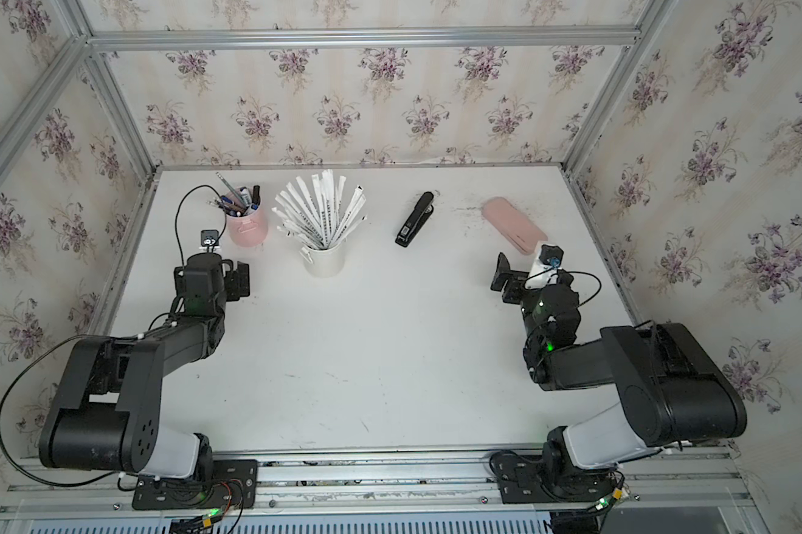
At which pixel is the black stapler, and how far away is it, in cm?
(404, 237), 105.6 cm
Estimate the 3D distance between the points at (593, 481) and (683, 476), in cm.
22.1
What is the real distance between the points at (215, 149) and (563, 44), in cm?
91.3
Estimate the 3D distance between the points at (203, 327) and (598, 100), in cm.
105.0
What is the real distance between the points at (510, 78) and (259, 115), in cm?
63.2
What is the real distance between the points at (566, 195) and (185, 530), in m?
1.12
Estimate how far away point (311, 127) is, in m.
1.18
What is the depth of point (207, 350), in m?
0.68
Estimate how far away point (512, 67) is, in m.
1.06
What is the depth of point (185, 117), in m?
1.14
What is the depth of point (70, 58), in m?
0.88
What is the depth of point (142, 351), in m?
0.48
